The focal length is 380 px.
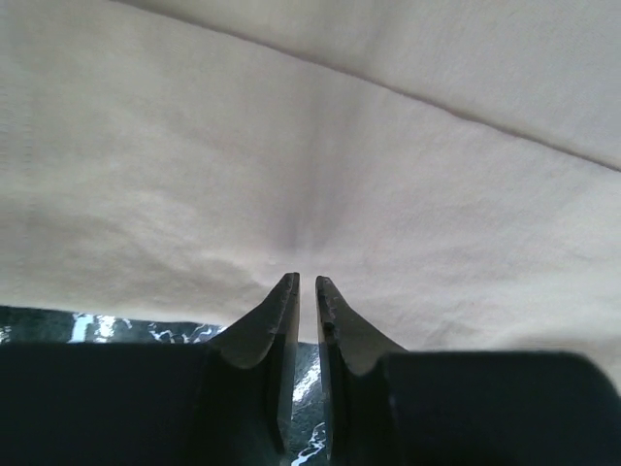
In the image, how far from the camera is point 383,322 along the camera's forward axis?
20.0 centimetres

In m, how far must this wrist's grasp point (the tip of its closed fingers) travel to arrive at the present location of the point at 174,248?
0.06

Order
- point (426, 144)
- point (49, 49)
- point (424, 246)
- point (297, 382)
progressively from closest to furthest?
point (49, 49) → point (426, 144) → point (424, 246) → point (297, 382)

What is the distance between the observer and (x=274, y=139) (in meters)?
0.14

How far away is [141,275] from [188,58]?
97 mm

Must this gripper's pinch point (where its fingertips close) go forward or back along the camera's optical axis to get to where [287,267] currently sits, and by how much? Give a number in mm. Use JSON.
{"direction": "forward", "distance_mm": 26}

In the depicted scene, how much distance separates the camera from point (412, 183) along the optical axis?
0.15 metres

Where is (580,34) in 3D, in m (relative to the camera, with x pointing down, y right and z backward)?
(-0.069, 0.092, -0.128)

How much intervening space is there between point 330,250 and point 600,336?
0.583 ft

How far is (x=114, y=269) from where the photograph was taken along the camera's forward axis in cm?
16.8

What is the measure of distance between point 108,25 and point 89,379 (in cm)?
12.3

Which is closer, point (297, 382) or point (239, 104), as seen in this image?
point (239, 104)

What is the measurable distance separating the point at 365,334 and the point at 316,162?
79 mm

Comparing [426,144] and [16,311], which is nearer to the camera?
[426,144]

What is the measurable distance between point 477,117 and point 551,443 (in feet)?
0.45

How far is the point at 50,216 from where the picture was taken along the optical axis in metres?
0.15

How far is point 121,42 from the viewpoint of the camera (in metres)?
0.12

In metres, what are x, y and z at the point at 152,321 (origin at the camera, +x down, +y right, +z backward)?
(0.042, -0.079, -0.187)

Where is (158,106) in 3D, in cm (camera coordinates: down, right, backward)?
(-4.5, -5.3, -13.1)

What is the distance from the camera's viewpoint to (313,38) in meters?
0.12

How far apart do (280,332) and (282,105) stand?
8.3cm

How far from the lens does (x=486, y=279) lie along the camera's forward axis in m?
0.19

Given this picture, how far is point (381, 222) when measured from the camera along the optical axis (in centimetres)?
16.5

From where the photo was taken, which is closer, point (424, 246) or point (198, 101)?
point (198, 101)

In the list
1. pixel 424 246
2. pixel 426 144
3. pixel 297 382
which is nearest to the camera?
pixel 426 144

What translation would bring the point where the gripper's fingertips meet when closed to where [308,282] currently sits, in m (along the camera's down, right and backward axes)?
(0.003, 0.000, -0.032)

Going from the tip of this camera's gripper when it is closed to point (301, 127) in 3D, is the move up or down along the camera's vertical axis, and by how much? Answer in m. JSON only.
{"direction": "up", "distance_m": 0.059}
